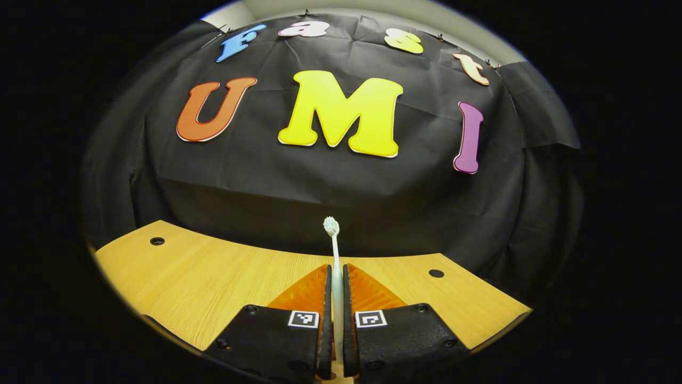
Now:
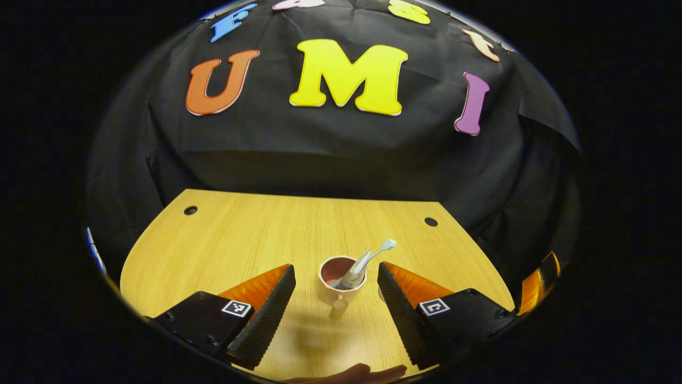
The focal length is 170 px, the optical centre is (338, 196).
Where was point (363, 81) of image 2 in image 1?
[357, 119]
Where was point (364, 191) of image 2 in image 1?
[357, 246]
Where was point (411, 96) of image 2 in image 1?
[407, 133]
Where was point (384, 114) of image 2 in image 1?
[379, 157]
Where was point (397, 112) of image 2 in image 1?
[393, 153]
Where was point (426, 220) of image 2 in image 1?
[430, 272]
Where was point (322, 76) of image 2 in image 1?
[314, 111]
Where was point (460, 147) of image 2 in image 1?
[459, 189]
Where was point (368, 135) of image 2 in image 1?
[363, 180]
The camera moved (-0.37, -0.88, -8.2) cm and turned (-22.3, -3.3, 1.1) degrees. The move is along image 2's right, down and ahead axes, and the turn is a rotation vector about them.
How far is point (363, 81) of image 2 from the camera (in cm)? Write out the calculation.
Match in image 1: (357, 119)
Lens distortion: too large to triangulate
Depth by eye ~ 38.7 cm
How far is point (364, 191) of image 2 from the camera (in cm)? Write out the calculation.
Match in image 1: (357, 246)
Lens distortion: too large to triangulate
Depth by eye ~ 59.0 cm
